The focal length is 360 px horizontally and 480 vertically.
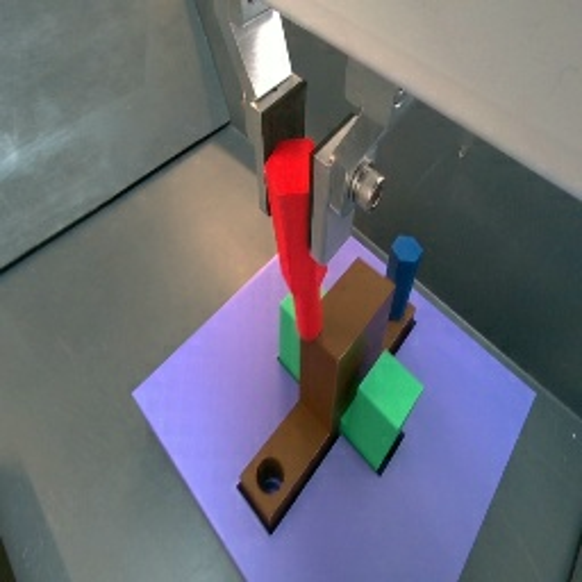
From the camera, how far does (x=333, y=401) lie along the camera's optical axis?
0.743 ft

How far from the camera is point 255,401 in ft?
0.904

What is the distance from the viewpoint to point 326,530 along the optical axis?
23.3 centimetres

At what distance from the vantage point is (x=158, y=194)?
0.465 m

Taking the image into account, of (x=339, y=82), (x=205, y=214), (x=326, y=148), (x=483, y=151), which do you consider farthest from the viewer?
(x=205, y=214)

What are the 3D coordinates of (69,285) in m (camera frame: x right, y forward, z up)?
(-0.239, 0.390, 0.005)

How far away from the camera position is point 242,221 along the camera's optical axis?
17.55 inches

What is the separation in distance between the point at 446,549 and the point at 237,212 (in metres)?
0.344

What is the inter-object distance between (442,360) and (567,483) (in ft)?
0.456

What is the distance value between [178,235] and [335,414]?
0.904 feet

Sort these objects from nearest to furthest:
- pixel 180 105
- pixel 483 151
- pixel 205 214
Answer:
pixel 483 151, pixel 205 214, pixel 180 105

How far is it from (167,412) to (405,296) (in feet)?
0.650

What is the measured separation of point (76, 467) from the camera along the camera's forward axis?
29.9cm

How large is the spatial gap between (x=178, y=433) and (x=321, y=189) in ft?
0.636

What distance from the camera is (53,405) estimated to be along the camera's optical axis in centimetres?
32.5

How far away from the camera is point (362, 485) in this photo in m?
0.248

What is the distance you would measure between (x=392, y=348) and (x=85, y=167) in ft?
1.300

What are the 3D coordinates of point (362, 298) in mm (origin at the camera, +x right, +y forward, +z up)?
(50, 226, -4)

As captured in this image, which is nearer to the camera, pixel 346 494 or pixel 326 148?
pixel 326 148

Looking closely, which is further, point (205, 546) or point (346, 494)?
point (205, 546)

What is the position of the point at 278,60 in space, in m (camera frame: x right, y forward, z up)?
(-0.002, 0.138, 0.068)

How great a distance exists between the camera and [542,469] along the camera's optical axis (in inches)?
12.22
